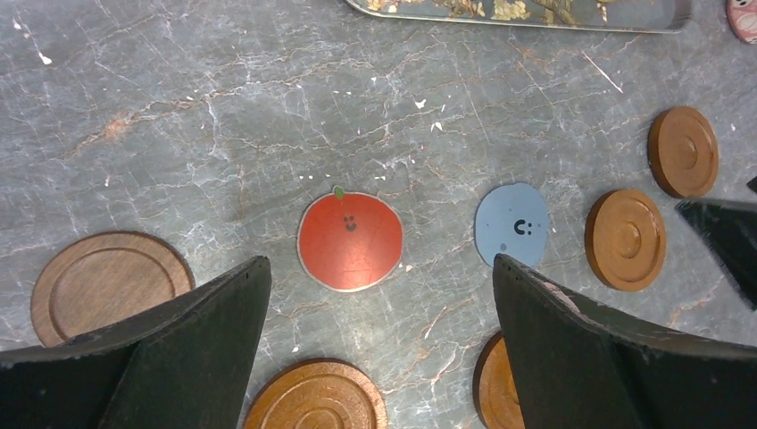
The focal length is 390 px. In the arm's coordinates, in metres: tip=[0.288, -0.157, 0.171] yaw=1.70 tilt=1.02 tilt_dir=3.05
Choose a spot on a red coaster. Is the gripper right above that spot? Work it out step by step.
Red coaster: at (351, 227)
Spot straight below the gripper: (312, 259)
Error right in the picture ~ 0.031 m
Error up in the picture ~ 0.025 m
Picture right, in the arm's axes = (cos(yaw), sin(yaw)) = (cos(1.70), sin(1.70)) = (-0.129, 0.992)
Picture up, in the arm's axes = (-sin(yaw), cos(yaw)) = (-0.992, -0.129)
Move = error right * picture right + error up * picture up = 0.031 * (-0.129, 0.992) + 0.025 * (-0.992, -0.129) = (-0.029, 0.028) m
Goal = tip + move = (0.288, -0.157) + (-0.029, 0.028) = (0.259, -0.129) m
Length of the move = sqrt((-0.029)**2 + 0.028**2) = 0.040 m
Lined up (within 0.02 m)? 0.040 >= 0.02, so no
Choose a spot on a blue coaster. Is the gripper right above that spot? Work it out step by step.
Blue coaster: at (511, 228)
Spot straight below the gripper: (312, 259)
Error right in the picture ~ 0.185 m
Error up in the picture ~ 0.027 m
Picture right, in the arm's axes = (cos(yaw), sin(yaw)) = (cos(1.70), sin(1.70)) = (-0.129, 0.992)
Picture up, in the arm's axes = (-sin(yaw), cos(yaw)) = (-0.992, -0.129)
Move = error right * picture right + error up * picture up = 0.185 * (-0.129, 0.992) + 0.027 * (-0.992, -0.129) = (-0.051, 0.180) m
Goal = tip + move = (0.288, -0.157) + (-0.051, 0.180) = (0.237, 0.023) m
Length of the move = sqrt((-0.051)**2 + 0.180**2) = 0.187 m
Lined up (within 0.02 m)? 0.187 >= 0.02, so no
